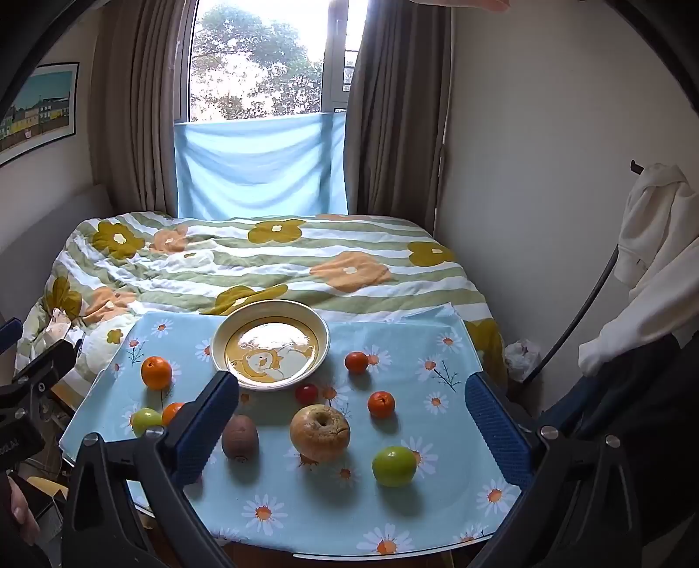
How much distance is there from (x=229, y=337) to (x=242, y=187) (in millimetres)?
1366

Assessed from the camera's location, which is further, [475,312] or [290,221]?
[290,221]

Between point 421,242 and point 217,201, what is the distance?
1.27m

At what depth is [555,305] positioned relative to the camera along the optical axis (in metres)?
0.68

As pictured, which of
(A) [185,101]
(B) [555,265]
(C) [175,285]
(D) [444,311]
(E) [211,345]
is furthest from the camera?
(A) [185,101]

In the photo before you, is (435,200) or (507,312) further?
(435,200)

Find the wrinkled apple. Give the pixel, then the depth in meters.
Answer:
(320, 433), 0.268 meters

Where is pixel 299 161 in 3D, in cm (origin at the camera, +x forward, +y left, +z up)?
(145.2, 30.7, 83.2)

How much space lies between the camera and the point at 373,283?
0.93 meters

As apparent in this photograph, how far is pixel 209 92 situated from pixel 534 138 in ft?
5.62

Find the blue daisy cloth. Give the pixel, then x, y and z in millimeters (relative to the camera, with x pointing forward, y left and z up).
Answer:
[271, 511], at (231, 92, -250)

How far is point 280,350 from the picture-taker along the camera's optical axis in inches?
17.05

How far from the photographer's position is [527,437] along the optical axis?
65 mm

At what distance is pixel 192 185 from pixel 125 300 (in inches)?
38.24

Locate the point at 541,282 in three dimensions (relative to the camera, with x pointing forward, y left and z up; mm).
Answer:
(741, -648, 54)

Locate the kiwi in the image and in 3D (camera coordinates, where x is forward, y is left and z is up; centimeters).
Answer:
(239,437), at (27.6, 13.5, -16.9)

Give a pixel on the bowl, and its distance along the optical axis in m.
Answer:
(219, 345), 0.407 m

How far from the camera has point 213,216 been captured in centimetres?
153.7

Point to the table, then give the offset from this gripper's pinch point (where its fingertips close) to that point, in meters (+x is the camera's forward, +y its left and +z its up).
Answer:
(437, 520), offset (0.097, -0.103, -0.228)

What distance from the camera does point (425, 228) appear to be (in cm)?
154.7

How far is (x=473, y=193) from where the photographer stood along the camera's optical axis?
1.10 meters

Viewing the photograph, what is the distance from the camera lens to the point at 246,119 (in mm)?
1242
